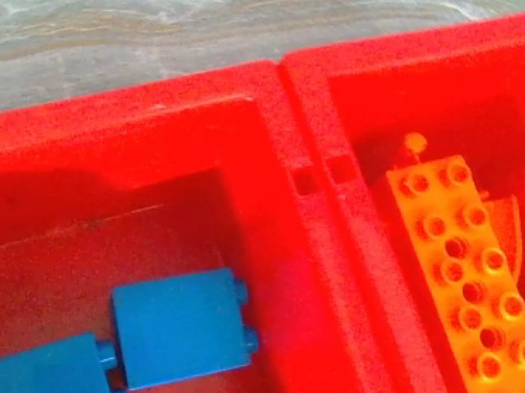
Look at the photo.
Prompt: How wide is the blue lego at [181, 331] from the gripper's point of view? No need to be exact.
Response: 4 cm

